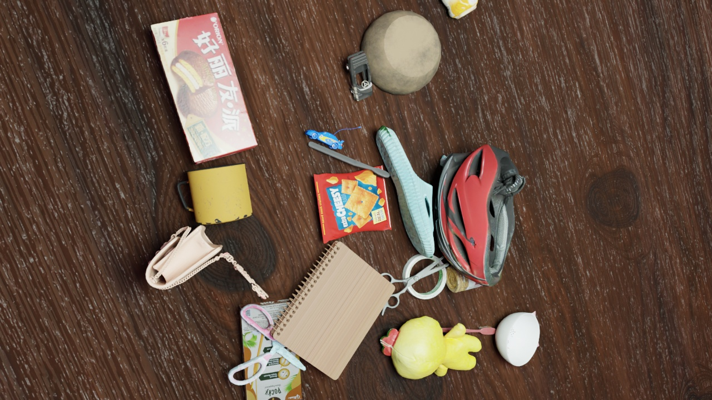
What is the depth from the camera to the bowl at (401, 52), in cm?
99.1
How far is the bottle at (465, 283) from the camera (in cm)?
106.7
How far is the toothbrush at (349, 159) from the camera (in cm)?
97.7
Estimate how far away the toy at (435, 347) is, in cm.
102.5
